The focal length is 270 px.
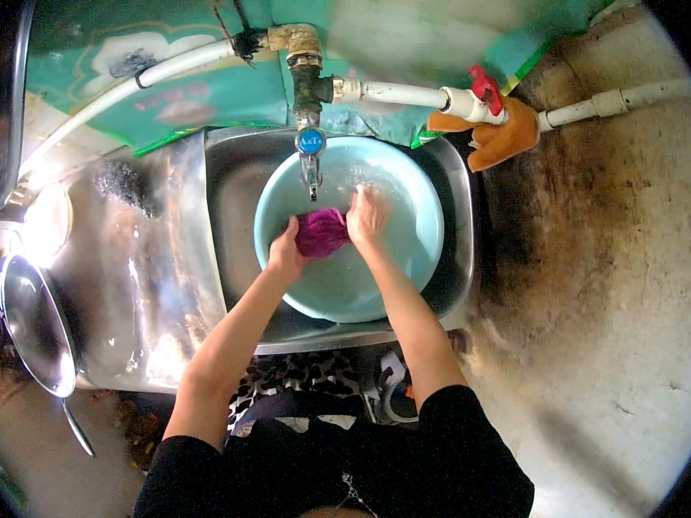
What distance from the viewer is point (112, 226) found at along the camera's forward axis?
0.353 meters

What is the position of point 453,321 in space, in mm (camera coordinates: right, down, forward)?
(210, 119, 474)

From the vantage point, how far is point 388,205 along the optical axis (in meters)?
0.503

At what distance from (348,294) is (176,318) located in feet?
1.044

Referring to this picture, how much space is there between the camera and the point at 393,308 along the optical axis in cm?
39.6

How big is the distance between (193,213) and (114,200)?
20.0 centimetres

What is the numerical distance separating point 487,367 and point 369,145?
0.609 meters

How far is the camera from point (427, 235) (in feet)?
1.621

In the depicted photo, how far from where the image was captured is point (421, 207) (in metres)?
0.489

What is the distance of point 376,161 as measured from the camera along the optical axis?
477 mm

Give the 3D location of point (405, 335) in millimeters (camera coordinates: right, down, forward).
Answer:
(87, 110, 365)

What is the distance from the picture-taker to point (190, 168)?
0.361 meters

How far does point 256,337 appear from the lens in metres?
0.363

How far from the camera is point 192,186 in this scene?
36.6 cm

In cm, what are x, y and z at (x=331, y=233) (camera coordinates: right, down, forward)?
(-2.6, -4.8, 50.0)
